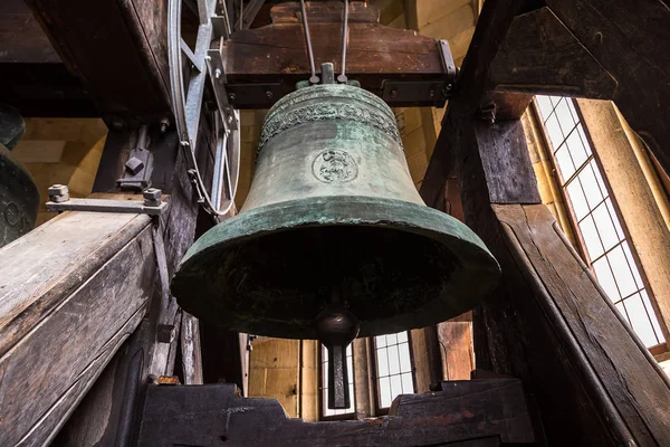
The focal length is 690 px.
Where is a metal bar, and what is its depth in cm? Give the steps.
Position in the image: (198, 84)
Opposite edges: (191, 150), (204, 25)
Apparent size = sqrt((204 - 191)^2 + (150 - 25)^2) = 126 px
Real size ≈ 51.2 cm
Distance = focal length * real size / apparent size = 690 * 51.2 / 126 = 280.4 cm
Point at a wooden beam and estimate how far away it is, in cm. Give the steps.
Position in the image: (547, 60)
Opposite edges: (501, 46), (616, 84)
Apparent size = sqrt((616 - 501)^2 + (84 - 46)^2) = 121 px
Real size ≈ 47.1 cm
Distance = focal length * real size / apparent size = 690 * 47.1 / 121 = 268.6 cm
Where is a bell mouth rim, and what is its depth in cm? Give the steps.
Position in the image: (367, 214)
Opposite edges: (198, 240), (497, 263)
Apparent size = sqrt((497 - 198)^2 + (263 - 240)^2) = 300 px
Real size ≈ 88.2 cm
Distance = focal length * real size / apparent size = 690 * 88.2 / 300 = 202.9 cm
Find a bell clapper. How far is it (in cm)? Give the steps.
Position in the image: (336, 344)
Opposite edges: (335, 289), (340, 408)
Apparent size = sqrt((340 - 335)^2 + (408 - 289)^2) = 119 px
Real size ≈ 39.9 cm
Distance = focal length * real size / apparent size = 690 * 39.9 / 119 = 231.4 cm
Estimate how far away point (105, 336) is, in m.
2.12
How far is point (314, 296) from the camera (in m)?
2.72
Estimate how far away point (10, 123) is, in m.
3.10
